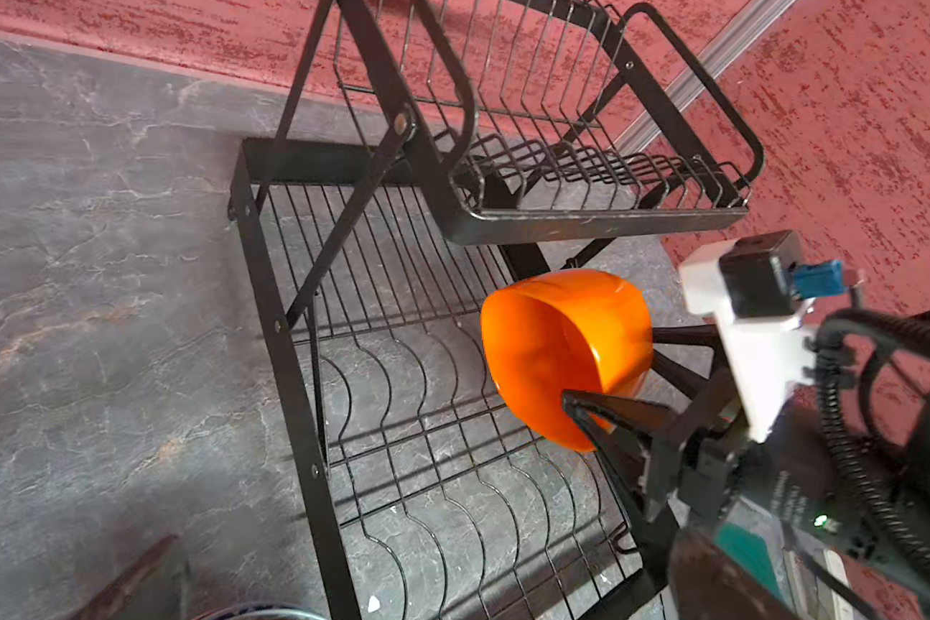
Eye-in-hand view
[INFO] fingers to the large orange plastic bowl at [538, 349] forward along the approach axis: 25.1 centimeters
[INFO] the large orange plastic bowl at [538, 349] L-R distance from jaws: right 8.7 centimeters
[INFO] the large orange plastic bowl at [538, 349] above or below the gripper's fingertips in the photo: above
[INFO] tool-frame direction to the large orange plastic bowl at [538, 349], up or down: down
